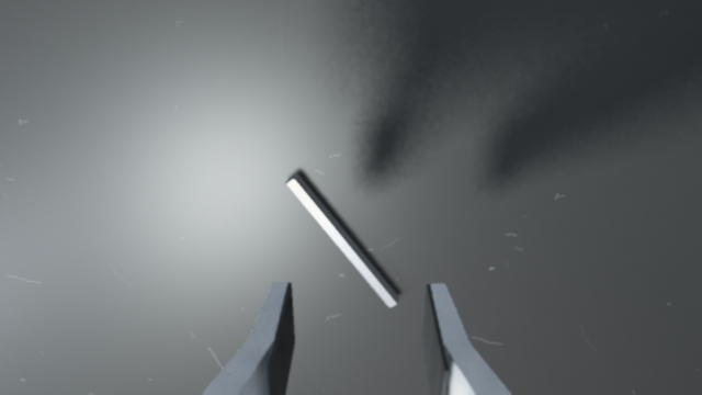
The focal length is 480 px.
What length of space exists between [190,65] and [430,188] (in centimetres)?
9.6

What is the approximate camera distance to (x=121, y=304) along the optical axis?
209 mm

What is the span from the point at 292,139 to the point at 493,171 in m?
0.074

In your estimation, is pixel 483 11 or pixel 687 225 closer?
pixel 483 11

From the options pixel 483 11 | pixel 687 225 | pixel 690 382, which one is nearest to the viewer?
pixel 483 11

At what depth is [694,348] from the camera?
20.6cm

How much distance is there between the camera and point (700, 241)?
0.608ft

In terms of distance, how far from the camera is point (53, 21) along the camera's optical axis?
0.161 metres

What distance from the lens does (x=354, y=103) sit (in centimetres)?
16.9

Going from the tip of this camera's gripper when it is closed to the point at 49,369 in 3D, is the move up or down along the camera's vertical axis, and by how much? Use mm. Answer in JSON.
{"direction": "down", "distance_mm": 48}

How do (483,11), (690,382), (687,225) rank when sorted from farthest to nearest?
(690,382) > (687,225) > (483,11)

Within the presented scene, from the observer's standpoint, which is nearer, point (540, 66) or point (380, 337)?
point (540, 66)

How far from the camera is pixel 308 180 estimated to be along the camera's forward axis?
18.1 centimetres

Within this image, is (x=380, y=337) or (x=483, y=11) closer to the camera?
(x=483, y=11)

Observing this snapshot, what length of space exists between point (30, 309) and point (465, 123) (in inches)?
7.90

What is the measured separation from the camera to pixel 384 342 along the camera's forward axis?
0.694ft

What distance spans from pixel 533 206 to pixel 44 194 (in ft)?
0.619

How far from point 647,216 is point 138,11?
0.641 feet

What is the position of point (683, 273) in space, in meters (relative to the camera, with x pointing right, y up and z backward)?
(0.132, -0.030, -0.191)

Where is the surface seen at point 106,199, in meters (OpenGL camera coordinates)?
(-0.095, -0.001, -0.188)

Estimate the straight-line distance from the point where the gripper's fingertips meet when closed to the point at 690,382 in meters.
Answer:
0.176

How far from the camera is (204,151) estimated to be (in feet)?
0.585

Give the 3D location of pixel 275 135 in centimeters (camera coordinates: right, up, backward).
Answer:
(-2.7, 2.2, -17.5)

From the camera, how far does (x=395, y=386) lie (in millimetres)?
222

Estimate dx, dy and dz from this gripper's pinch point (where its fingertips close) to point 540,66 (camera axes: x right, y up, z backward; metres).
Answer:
(0.061, 0.076, -0.028)

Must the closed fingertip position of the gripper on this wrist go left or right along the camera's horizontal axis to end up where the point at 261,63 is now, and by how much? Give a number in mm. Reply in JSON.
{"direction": "left", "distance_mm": 33}

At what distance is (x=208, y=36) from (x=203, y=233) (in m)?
0.076
